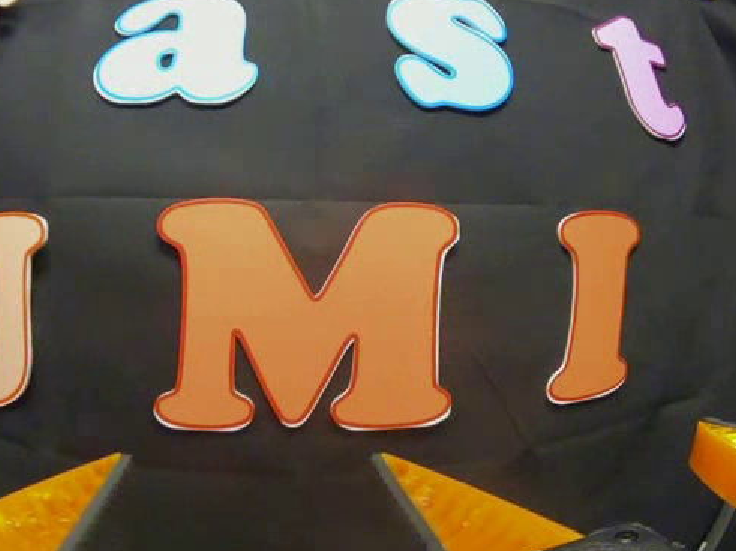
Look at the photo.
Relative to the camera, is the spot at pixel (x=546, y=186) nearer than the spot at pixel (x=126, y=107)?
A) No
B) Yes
A
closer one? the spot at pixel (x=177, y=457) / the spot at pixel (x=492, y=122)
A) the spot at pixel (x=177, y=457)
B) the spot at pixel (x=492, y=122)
A
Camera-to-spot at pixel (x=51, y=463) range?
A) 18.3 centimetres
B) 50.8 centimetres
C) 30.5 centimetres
B
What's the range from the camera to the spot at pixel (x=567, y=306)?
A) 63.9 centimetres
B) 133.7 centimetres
A
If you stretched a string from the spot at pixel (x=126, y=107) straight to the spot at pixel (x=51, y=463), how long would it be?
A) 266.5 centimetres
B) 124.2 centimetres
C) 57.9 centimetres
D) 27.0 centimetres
C
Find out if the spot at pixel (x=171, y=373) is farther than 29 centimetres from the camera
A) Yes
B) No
A
